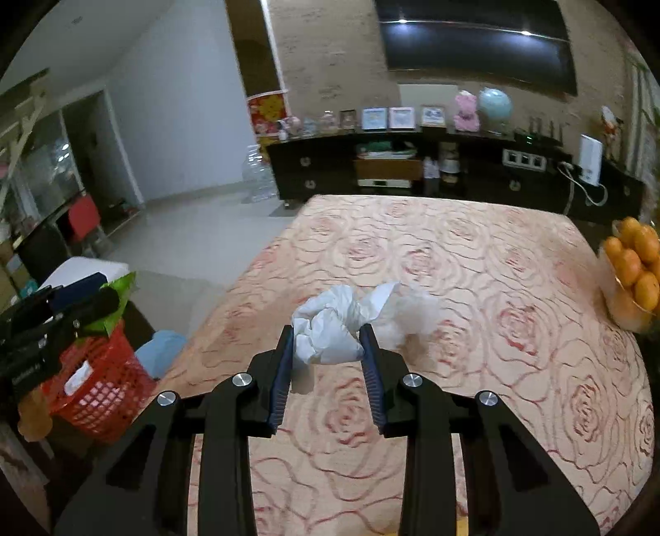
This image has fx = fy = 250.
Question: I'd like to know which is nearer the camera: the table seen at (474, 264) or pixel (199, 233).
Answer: The table seen at (474, 264).

